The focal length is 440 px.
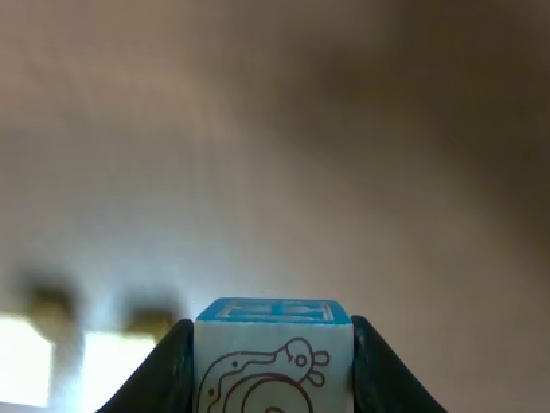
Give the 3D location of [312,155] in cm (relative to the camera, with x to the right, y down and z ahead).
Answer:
(1.9, -2.6, 22.2)

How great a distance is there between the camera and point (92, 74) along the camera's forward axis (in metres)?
0.215

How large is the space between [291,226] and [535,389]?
15.4 centimetres

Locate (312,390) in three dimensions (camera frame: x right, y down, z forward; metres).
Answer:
(0.007, 0.033, 0.079)

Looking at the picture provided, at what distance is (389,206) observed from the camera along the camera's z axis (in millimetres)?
225

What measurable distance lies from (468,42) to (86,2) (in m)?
0.197

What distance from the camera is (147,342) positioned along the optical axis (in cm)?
21.9

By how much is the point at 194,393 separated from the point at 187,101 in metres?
0.166

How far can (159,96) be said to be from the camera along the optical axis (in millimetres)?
217

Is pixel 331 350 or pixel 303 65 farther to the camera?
pixel 303 65

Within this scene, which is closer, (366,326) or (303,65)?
(366,326)

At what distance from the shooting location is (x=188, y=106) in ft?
0.716

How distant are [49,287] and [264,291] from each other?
0.108 meters

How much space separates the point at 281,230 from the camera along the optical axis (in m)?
0.222

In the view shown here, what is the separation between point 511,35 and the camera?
0.744ft

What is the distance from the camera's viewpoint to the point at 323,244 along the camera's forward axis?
0.223 metres

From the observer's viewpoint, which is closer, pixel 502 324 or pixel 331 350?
pixel 331 350

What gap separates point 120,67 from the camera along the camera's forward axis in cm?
21.6

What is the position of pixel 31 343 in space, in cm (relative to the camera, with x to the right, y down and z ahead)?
(-12.2, 6.9, 21.6)

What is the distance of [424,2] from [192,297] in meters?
0.193
